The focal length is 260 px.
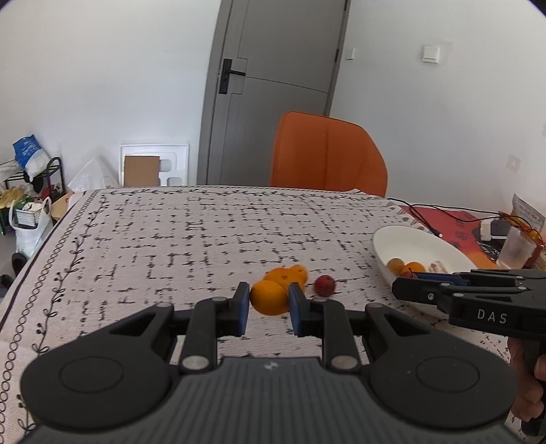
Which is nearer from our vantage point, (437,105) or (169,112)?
(437,105)

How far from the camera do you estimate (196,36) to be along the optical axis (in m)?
1.180

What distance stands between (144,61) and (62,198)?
100.0 cm

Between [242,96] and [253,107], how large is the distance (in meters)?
0.105

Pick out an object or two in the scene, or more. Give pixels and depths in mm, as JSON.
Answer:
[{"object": "grey door", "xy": [273, 85], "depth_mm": 1491}, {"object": "patterned tablecloth", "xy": [170, 246], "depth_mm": 302}, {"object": "orange chair", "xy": [328, 157], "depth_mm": 852}]

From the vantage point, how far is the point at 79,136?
4.075 feet

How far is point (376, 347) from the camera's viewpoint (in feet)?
0.248

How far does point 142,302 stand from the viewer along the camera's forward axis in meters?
0.215

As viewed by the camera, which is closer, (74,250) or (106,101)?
(74,250)

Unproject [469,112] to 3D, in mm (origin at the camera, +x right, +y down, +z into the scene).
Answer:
(798, -465, 705)

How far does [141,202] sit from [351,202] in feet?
1.395

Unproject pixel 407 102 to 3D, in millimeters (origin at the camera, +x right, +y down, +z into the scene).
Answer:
(684, -624, 1020)

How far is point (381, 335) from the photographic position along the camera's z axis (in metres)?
0.072

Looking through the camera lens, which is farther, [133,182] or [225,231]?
[133,182]

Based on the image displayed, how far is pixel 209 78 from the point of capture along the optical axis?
1.348 m

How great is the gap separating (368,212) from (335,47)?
160.3 cm

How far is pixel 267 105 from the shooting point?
5.093 ft

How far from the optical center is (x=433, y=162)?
3.061 ft
